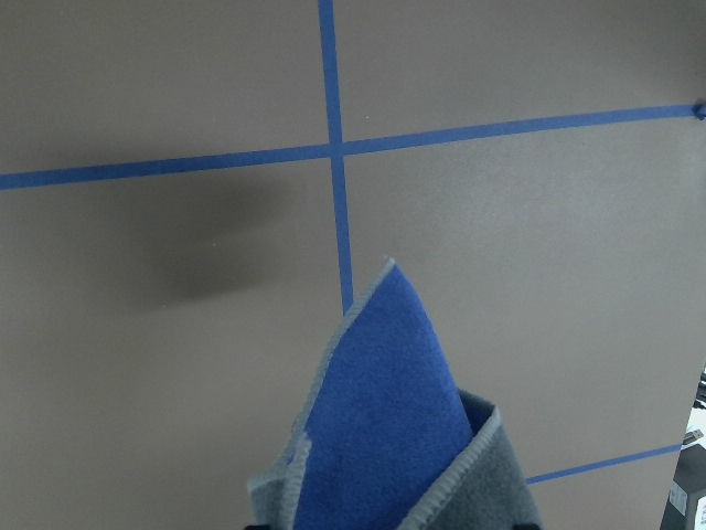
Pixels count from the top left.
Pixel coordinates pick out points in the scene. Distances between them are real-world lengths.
(1) Report the point-to-point distance between pixel (168,334) and pixel (35,200).
Solution: ~0.136 metres
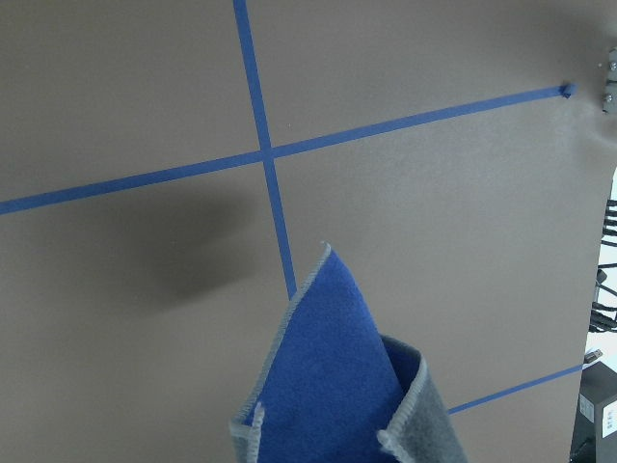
(2) Report the point-to-point distance between pixel (584,39) and pixel (488,340).
Solution: ~0.361 metres
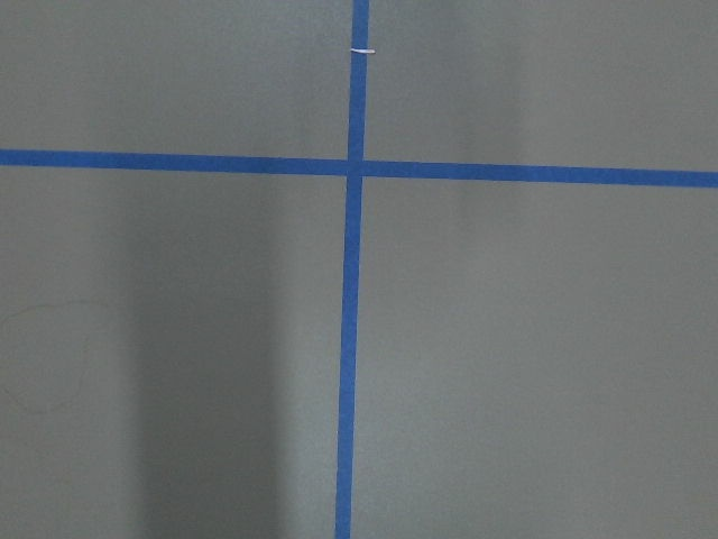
(3) Report the point-to-point distance between pixel (479,117) and pixel (107,286).
Solution: ~0.259 metres
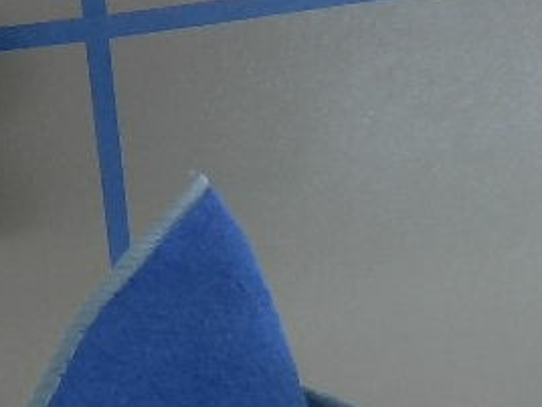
(4) Report the point-to-point distance between pixel (172,65) and pixel (27,79).
Solution: ~0.063 metres
